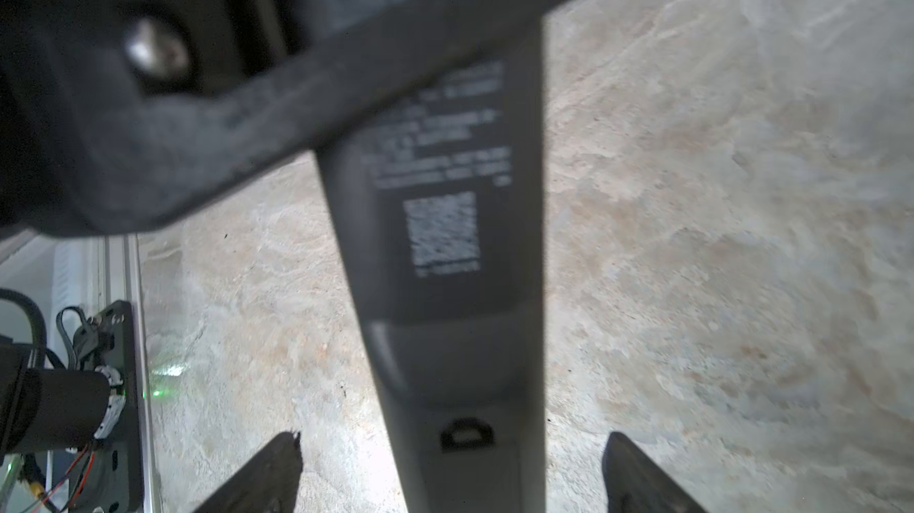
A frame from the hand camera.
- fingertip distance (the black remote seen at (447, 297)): 2 inches.
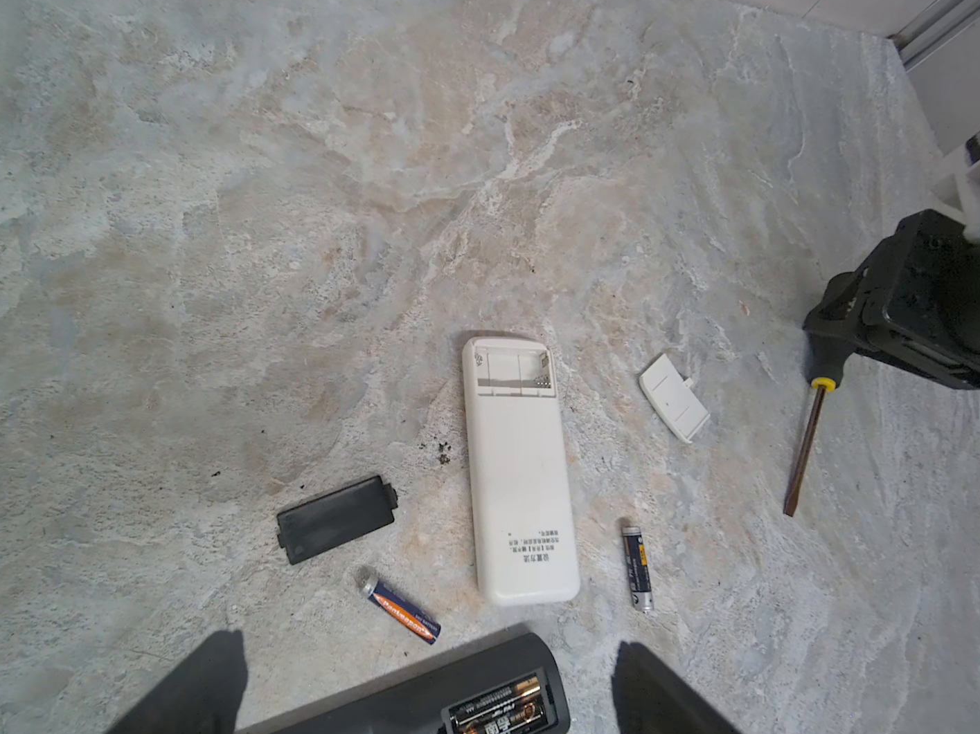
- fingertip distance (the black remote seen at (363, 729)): 5 inches.
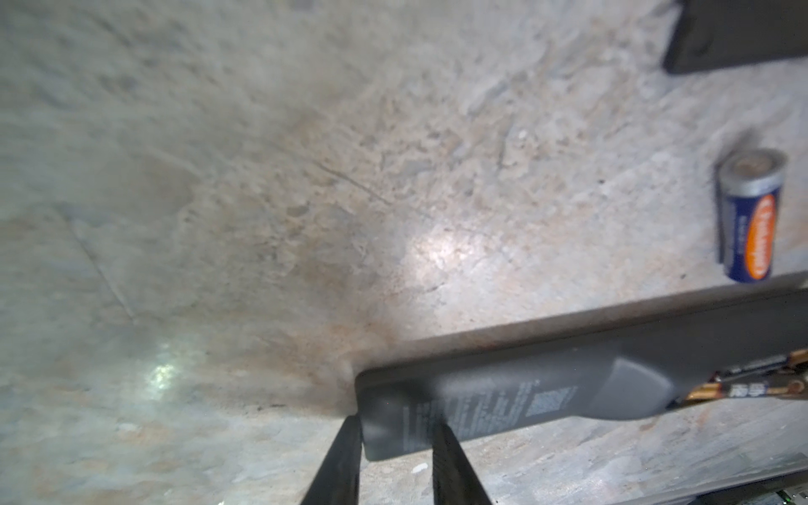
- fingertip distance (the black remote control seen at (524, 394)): 2 inches.
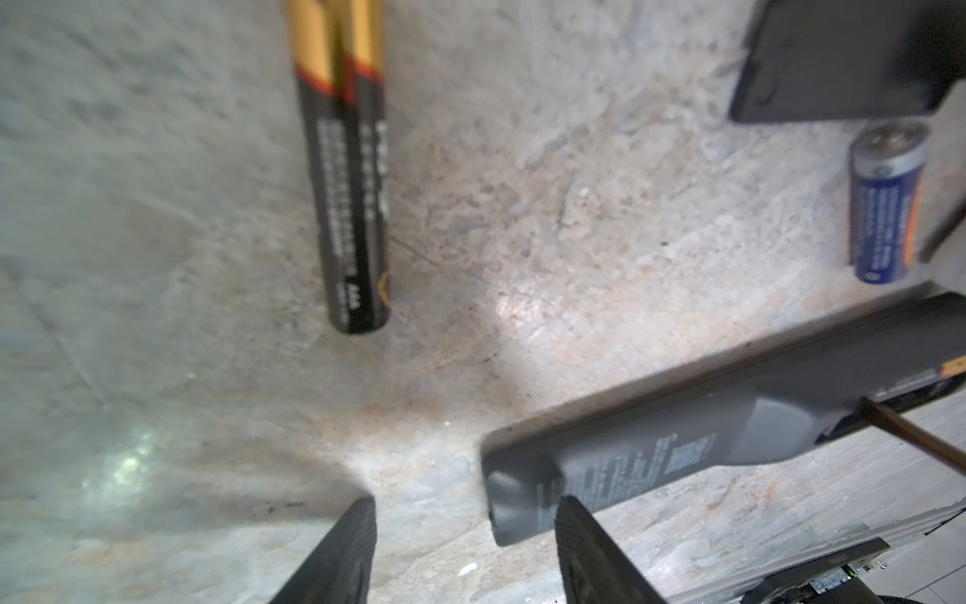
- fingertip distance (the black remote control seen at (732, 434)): 3 inches.
